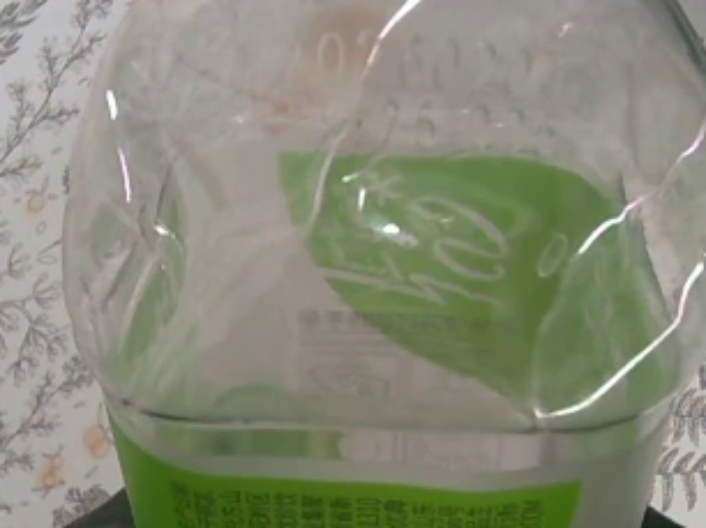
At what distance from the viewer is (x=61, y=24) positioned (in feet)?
1.57

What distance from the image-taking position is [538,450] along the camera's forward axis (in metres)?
0.07

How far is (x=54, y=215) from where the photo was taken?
17.83 inches

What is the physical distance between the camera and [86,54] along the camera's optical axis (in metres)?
0.47

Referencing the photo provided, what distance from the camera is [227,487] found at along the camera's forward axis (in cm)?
7.4

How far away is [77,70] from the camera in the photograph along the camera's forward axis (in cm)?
46.9

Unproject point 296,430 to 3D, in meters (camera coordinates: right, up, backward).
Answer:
(-0.004, -0.013, -0.071)

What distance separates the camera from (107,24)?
47.0 cm

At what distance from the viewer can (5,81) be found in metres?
0.48

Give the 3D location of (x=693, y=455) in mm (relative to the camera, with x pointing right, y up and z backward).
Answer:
(130, -73, -336)
